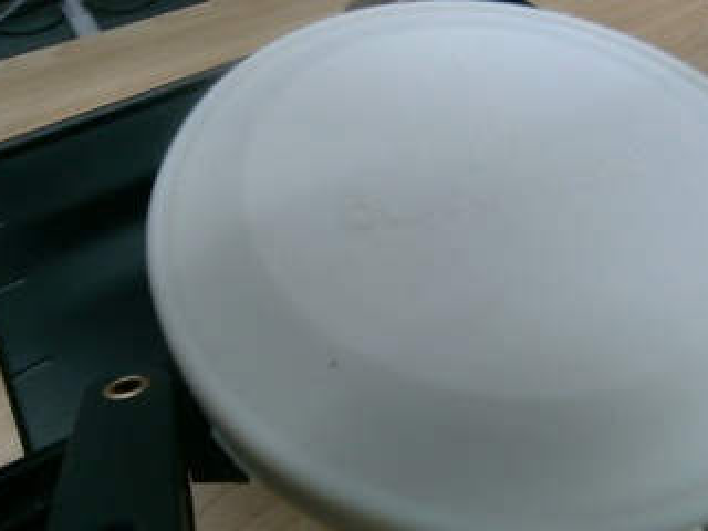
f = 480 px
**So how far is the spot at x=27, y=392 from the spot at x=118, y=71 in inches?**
8.6 in

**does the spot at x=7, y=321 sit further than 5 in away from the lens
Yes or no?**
Yes

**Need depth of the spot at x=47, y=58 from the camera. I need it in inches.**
12.5 in

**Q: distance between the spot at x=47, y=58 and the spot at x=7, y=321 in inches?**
8.2 in

